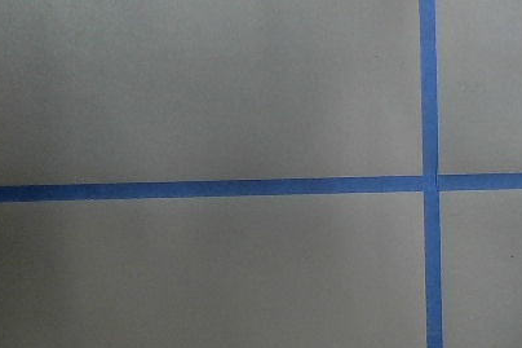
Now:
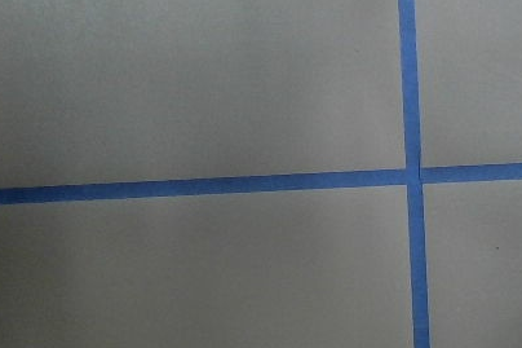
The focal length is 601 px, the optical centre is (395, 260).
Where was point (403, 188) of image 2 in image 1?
[420, 194]
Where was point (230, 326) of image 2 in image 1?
[243, 329]
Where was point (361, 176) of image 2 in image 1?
[377, 182]
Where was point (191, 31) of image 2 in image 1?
[212, 33]
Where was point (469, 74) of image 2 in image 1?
[488, 83]
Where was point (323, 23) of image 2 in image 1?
[344, 29]
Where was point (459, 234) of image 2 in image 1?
[474, 242]
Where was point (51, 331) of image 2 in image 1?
[62, 330]
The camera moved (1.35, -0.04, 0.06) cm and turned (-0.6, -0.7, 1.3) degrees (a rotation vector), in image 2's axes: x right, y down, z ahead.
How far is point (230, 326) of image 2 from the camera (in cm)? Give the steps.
Same point in image 1: (243, 329)
Lens distortion: small
With the camera's turn undone = (243, 329) rotated by (0.6, 0.7, -1.3) degrees = (252, 326)
Shift in x = 252 - 230 = 22 px
Pixels from centre = 252 - 395 = -143 px
Depth = (focal length · move right - pixels from centre · move ahead) / shift = (601 · 1.35 - (-143) · 0.06) / 22 = (811.35 - (-8.58)) / 22 = 819.93 / 22 = 37.3 cm
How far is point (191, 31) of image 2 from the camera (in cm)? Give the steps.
Same point in image 1: (212, 33)
Lens distortion: small
With the camera's turn undone = (212, 33) rotated by (0.6, 0.7, -1.3) degrees = (214, 31)
Shift in x = 214 - 191 = 23 px
Pixels from centre = 214 - 395 = -181 px
Depth = (focal length · move right - pixels from centre · move ahead) / shift = (601 · 1.35 - (-181) · 0.06) / 23 = (811.35 - (-10.86)) / 23 = 822.21 / 23 = 35.7 cm
